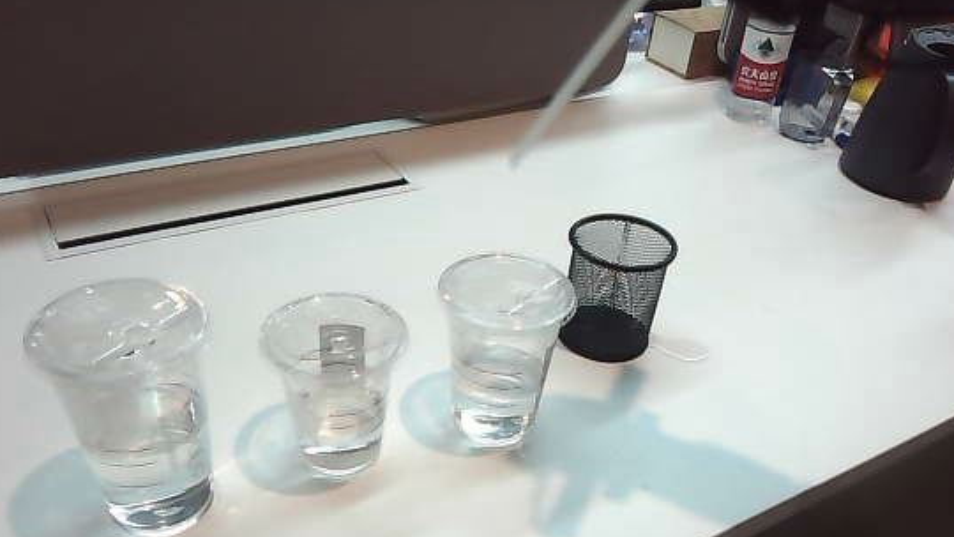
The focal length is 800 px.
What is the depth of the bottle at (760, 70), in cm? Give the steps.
Physical size ≈ 6.5 cm
Endpoints: (736, 63), (781, 77)
Size in the image = sqrt((781 - 736)^2 + (77 - 63)^2) = 47 px
Depth = focal length * physical size / size in the image = 800 * 6.5 / 47 = 110.6 cm
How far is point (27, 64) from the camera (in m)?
0.786
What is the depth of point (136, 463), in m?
0.480
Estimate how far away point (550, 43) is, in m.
1.091
